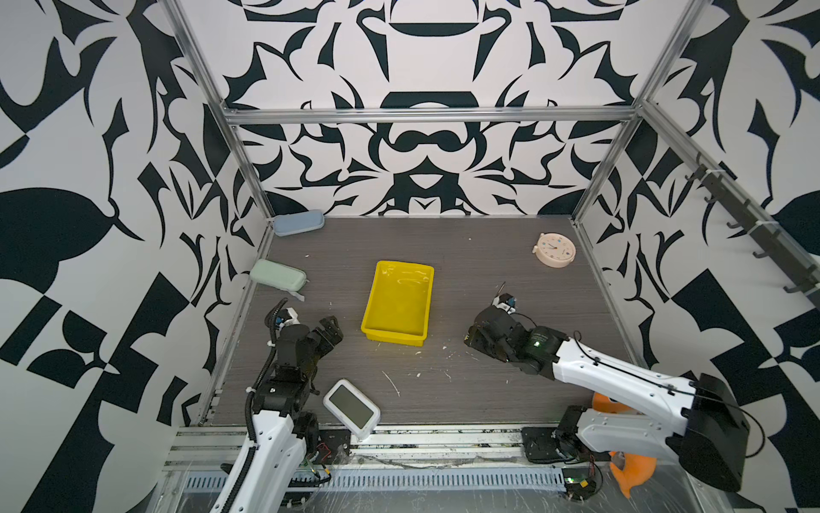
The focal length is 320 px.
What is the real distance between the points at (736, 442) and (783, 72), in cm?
64.5
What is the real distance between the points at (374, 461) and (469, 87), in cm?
98.4
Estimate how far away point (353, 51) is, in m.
0.842
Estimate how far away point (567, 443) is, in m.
0.654
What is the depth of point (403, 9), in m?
0.771
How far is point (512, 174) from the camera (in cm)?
114.6
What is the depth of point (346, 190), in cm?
119.3
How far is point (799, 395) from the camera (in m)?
0.563
